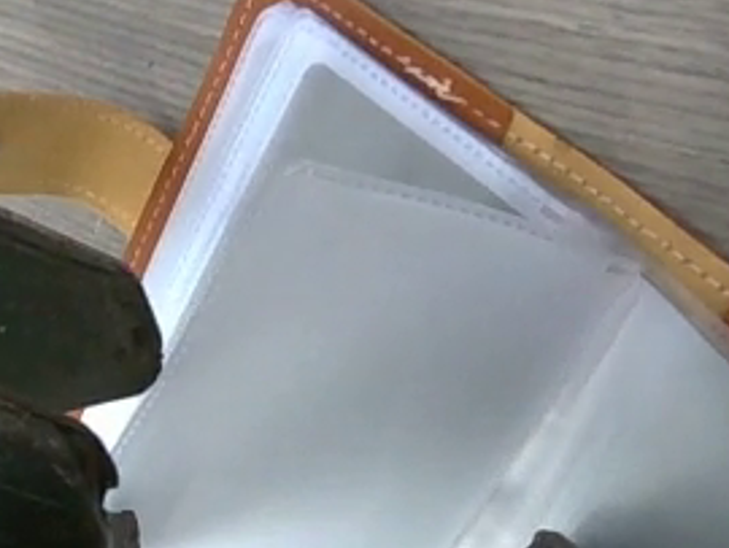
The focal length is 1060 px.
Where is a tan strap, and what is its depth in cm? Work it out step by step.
Pixel: (4, 141)
Endpoints: (34, 192), (60, 95)
Apparent size = √((60 − 34)² + (192 − 95)²) = 100 px
True size ≈ 1.8 cm
Distance from the camera = focal length × true size / apparent size = 1060 × 1.8 / 100 = 19.1 cm
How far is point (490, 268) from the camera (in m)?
0.143
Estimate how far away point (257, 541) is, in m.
0.157
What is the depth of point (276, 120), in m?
0.169
